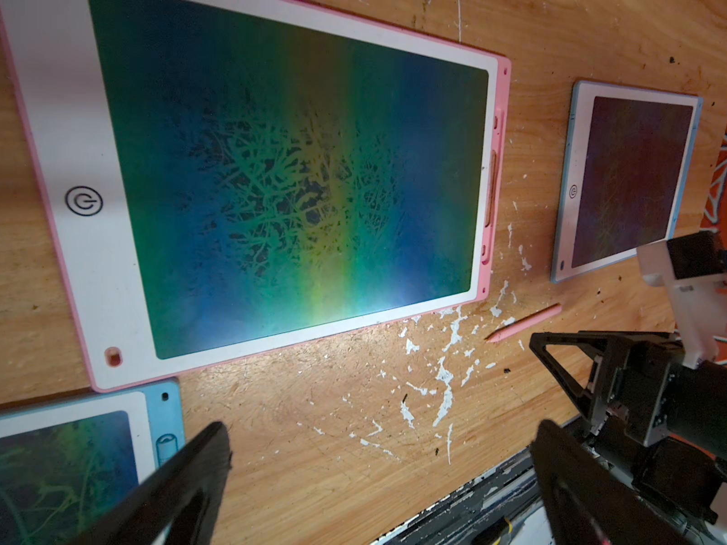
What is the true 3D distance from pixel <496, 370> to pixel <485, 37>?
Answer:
About 28.8 centimeters
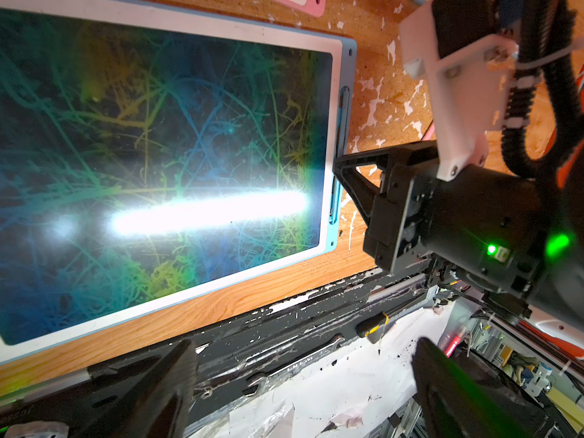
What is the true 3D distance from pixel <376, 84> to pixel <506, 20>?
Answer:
About 11.5 centimeters
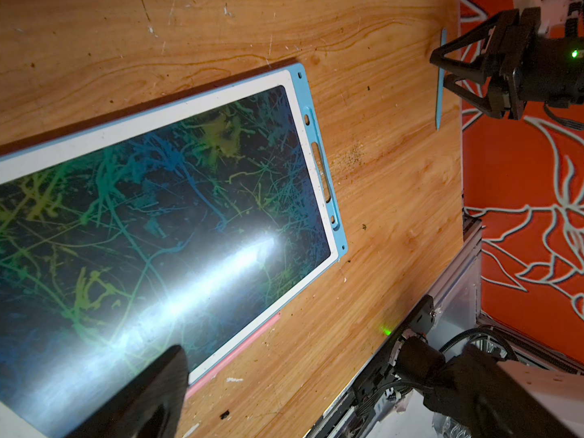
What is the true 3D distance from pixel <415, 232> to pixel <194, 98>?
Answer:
About 33.9 centimeters
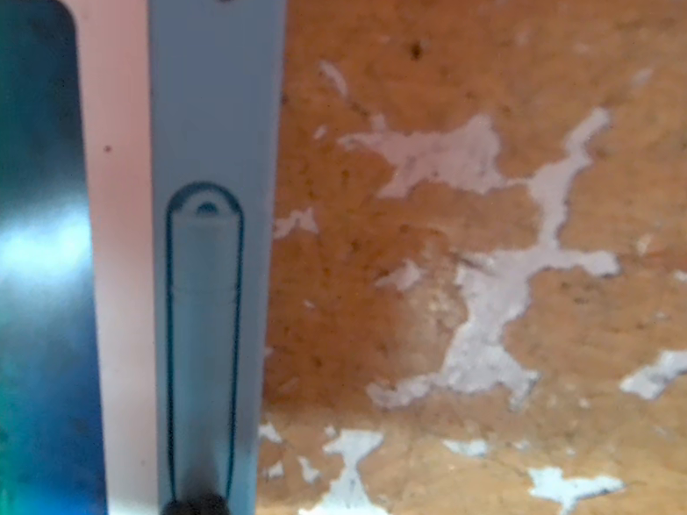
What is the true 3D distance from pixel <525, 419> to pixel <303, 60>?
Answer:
About 6.2 centimeters
